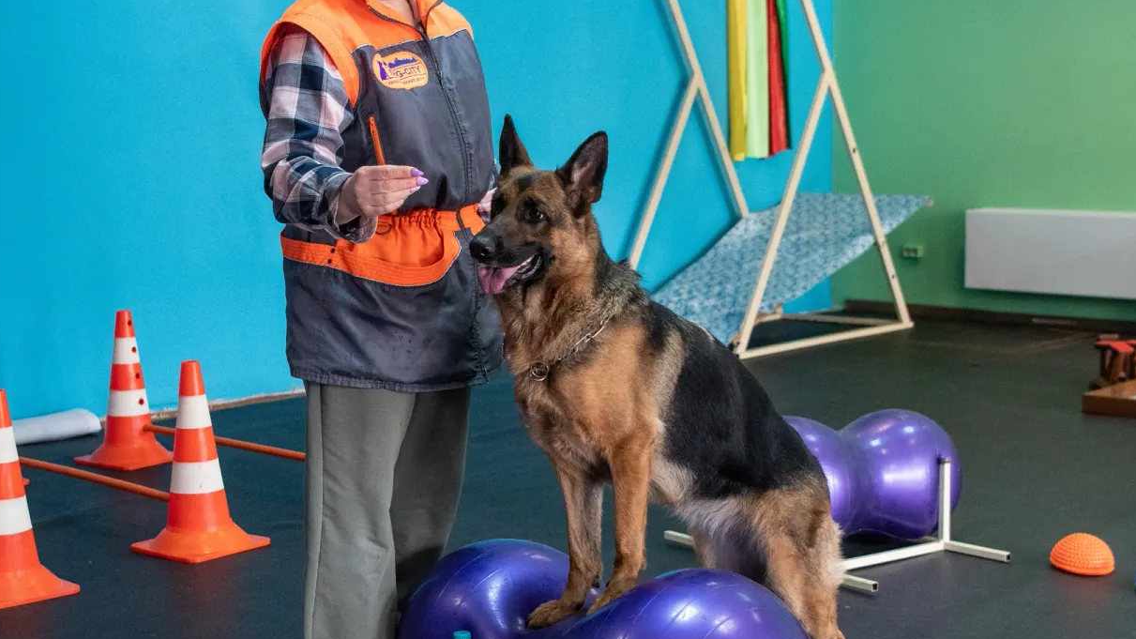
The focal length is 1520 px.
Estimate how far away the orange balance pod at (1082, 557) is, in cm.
377.7
